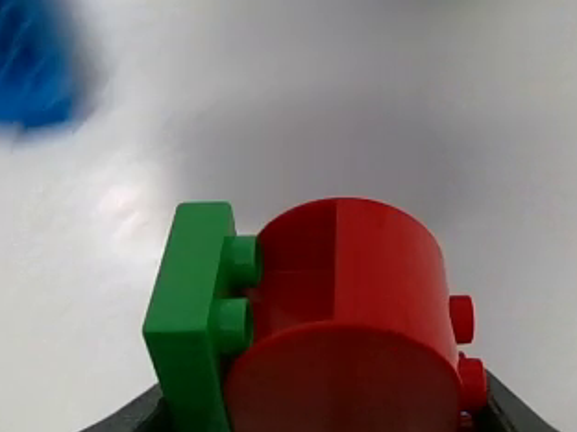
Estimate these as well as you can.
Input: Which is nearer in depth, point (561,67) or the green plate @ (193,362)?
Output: green plate @ (193,362)
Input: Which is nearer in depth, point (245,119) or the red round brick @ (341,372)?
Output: red round brick @ (341,372)
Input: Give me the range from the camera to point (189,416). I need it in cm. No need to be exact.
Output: 12
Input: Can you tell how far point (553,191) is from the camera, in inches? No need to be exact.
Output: 8
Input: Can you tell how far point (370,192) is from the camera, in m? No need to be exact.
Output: 0.20
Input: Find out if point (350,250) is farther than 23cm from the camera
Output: no
